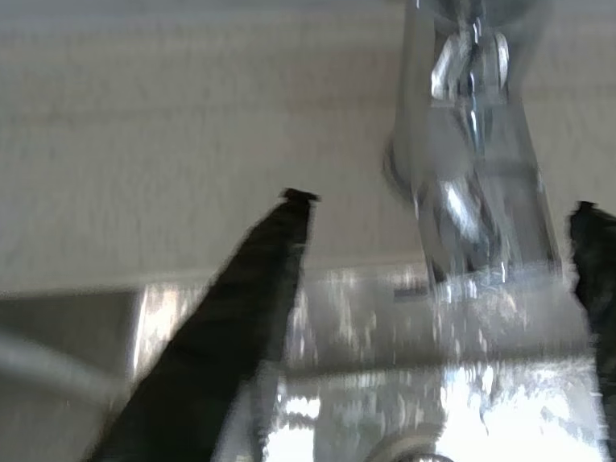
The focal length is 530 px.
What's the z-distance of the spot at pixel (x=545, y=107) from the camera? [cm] 28.0 centimetres, roughly.
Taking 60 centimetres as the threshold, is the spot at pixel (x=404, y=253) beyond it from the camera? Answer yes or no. no
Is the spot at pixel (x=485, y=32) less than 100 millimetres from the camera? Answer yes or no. no
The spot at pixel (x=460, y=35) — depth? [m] About 0.175 metres from the camera.
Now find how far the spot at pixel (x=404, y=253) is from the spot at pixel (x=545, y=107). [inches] Around 4.7 inches, point to point.
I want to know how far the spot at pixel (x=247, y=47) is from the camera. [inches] Roughly 11.5 inches.
